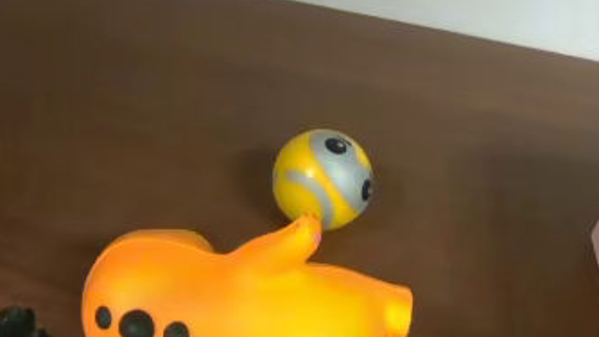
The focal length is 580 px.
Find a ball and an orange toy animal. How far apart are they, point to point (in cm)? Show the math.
Ball: at (321, 171), depth ≈ 30.6 cm
Orange toy animal: at (259, 325), depth ≈ 21.4 cm
Difference in the image plane ≈ 5.5 cm
Depth difference = 30.6 - 21.4 = 9.2 cm
Distance = sqrt(difference in the image plane^2 + depth difference^2) = sqrt(5.5^2 + 9.2^2) = 10.7 cm
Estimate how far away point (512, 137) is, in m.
0.454
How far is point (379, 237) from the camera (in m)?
0.343
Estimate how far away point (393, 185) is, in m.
0.385
